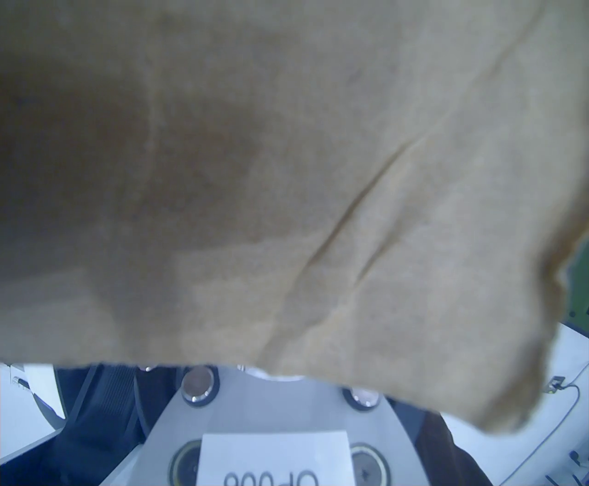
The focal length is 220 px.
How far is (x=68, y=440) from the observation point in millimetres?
425

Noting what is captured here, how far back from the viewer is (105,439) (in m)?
0.45

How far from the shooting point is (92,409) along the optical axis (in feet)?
1.58

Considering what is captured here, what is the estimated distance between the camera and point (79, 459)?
0.40 meters
